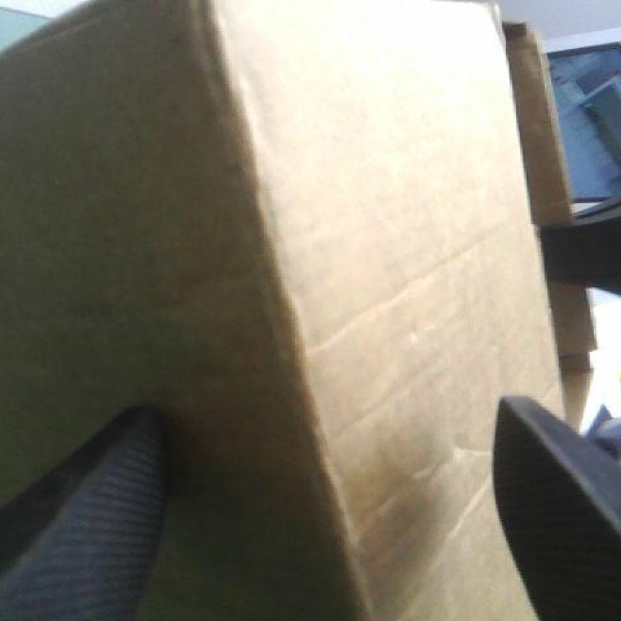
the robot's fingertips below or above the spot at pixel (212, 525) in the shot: above
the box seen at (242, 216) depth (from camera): 9.7 cm
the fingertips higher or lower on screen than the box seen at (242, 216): lower
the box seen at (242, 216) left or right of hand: left
